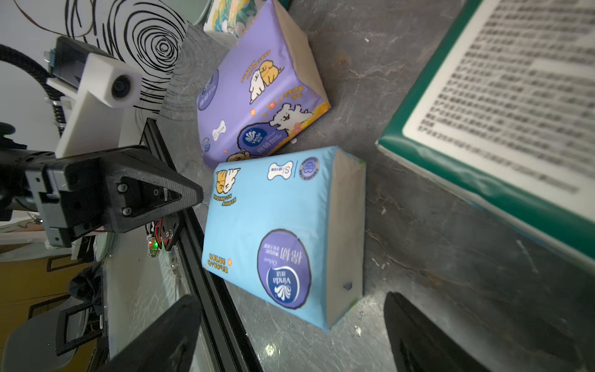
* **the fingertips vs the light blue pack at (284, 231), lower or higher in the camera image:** lower
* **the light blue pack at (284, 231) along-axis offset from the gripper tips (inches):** 1.7
